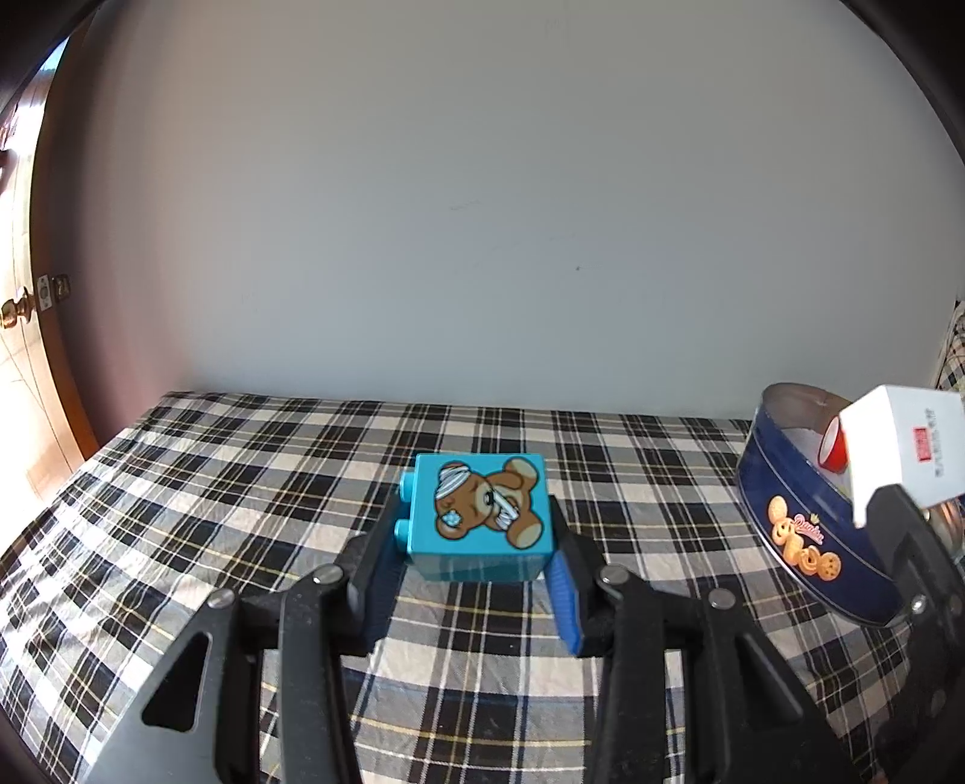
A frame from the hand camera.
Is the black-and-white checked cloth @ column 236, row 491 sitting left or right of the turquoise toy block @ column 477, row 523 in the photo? left
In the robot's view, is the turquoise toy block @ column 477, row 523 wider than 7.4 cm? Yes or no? no
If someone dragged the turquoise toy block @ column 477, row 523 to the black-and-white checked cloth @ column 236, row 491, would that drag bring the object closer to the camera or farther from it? farther
